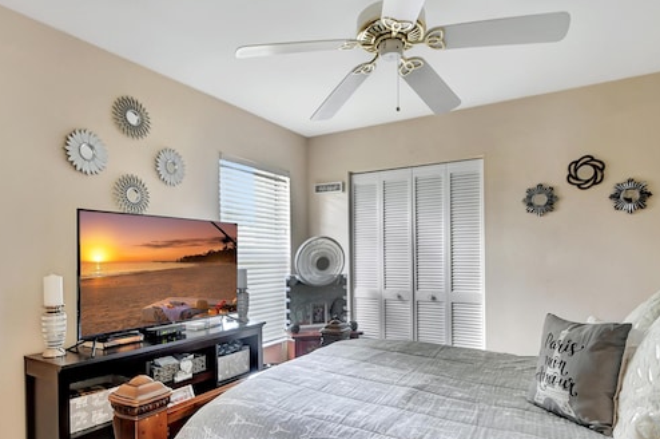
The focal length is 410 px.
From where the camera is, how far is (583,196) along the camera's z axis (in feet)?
9.95

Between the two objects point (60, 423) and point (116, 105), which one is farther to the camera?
point (116, 105)

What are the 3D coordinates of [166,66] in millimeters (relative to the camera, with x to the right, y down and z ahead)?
(-1062, -990, 2705)

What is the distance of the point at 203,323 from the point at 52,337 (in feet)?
3.25

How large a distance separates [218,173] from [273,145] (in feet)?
2.61

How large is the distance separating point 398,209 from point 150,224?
7.36 feet

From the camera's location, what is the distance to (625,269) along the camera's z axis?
2857 mm

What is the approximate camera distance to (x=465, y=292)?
351 centimetres

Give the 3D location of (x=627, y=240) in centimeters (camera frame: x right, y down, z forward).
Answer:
(208, 15, 287)

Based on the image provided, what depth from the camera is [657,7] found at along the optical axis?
2.05m

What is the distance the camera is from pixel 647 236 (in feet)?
9.21

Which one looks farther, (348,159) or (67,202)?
(348,159)

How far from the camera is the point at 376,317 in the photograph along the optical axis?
397 centimetres

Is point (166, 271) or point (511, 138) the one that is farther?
point (511, 138)

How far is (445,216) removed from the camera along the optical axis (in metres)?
3.65

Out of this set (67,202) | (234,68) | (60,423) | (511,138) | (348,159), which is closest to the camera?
(60,423)

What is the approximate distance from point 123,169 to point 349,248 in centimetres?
221

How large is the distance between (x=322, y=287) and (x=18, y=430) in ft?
7.40

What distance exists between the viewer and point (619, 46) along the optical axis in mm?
2439

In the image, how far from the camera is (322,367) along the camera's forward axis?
1.85 m

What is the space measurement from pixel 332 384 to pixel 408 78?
145 cm

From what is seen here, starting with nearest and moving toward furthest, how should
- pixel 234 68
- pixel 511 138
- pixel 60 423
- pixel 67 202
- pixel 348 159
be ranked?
pixel 60 423
pixel 67 202
pixel 234 68
pixel 511 138
pixel 348 159

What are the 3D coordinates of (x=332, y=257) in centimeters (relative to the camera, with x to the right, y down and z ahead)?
(2, 34, 359)
